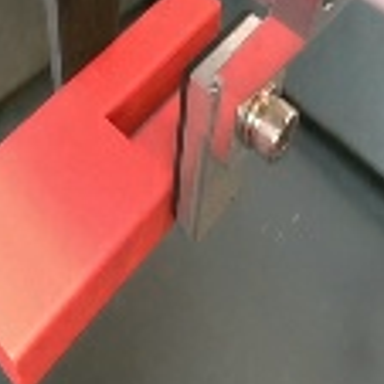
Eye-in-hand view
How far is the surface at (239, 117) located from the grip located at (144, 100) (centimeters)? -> Close to 4.2 centimeters.
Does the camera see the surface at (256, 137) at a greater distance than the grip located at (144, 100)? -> no
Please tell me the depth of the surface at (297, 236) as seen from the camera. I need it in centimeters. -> It's about 26.1 centimeters away.
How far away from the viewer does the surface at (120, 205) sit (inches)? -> Estimated at 4.9 inches.
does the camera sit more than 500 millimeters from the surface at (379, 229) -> no
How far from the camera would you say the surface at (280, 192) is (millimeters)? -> Depth: 273 millimeters.
